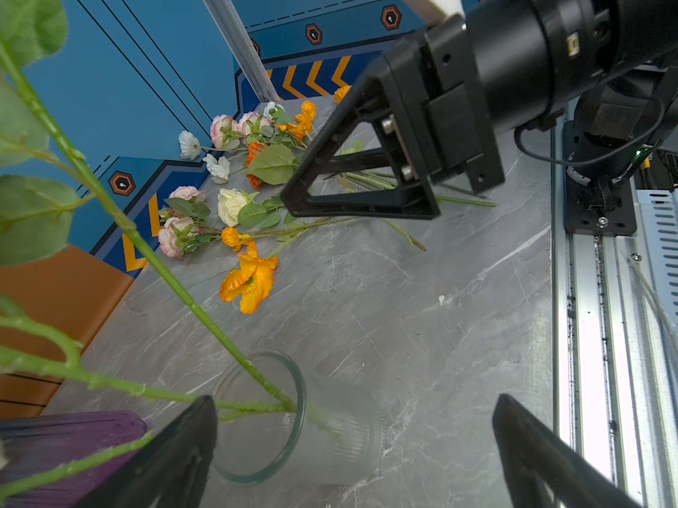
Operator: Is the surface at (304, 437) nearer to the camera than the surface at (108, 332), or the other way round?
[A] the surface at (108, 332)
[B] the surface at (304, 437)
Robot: B
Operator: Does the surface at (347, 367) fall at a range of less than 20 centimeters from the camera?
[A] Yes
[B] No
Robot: B
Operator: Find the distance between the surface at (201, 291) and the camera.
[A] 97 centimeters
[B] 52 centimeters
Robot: B
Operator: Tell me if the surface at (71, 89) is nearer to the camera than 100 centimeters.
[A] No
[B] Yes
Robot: B
